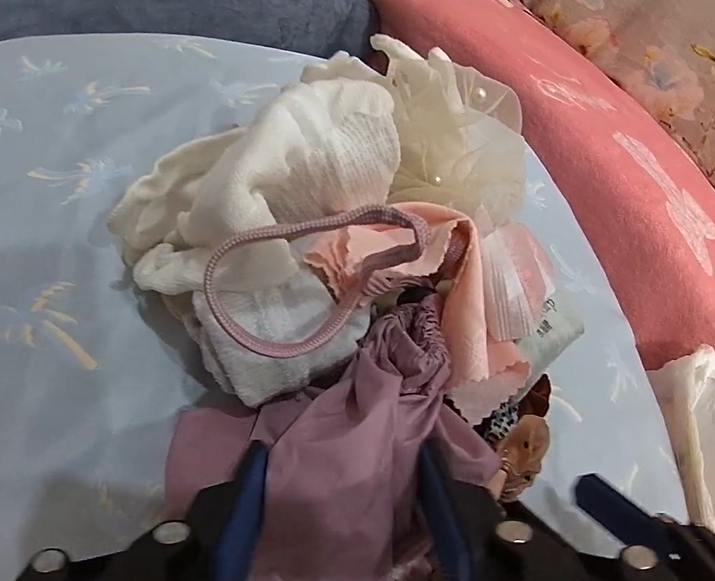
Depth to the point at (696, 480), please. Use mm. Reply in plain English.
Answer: From where the picture was taken, the point at (696, 480) is about 223 mm away.
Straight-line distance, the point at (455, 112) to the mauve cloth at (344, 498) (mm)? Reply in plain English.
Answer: Measured in 3D, the distance from the point at (455, 112) to the mauve cloth at (344, 498) is 148 mm.
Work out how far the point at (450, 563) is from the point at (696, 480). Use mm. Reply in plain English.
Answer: The 3D distance between the point at (450, 563) and the point at (696, 480) comes to 289 mm.
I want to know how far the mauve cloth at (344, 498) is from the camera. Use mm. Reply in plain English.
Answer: As far as I can tell, the mauve cloth at (344, 498) is 96 mm from the camera.
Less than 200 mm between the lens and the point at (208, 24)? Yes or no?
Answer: no
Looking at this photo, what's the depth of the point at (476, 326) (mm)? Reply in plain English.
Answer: In this image, the depth of the point at (476, 326) is roughly 124 mm.
